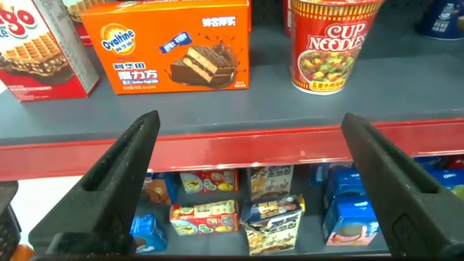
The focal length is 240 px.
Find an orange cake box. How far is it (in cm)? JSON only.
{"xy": [170, 47], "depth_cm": 24.9}
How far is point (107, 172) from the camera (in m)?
0.09
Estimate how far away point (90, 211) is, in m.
0.07
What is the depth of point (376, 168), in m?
0.10
